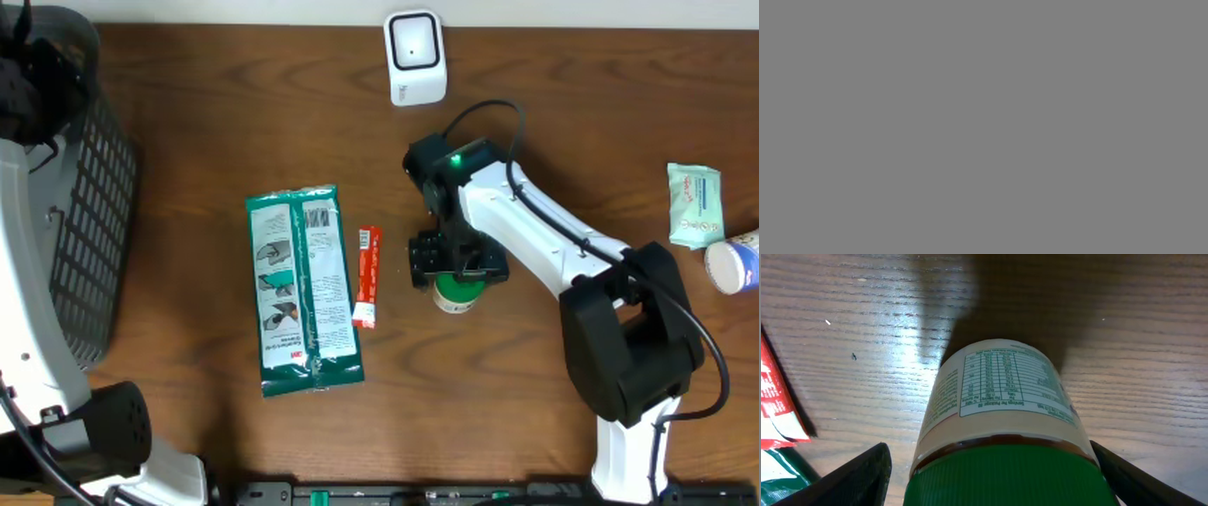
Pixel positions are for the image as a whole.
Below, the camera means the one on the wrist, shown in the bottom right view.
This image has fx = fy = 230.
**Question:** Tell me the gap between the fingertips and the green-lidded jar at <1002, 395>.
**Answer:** 3.8 centimeters.

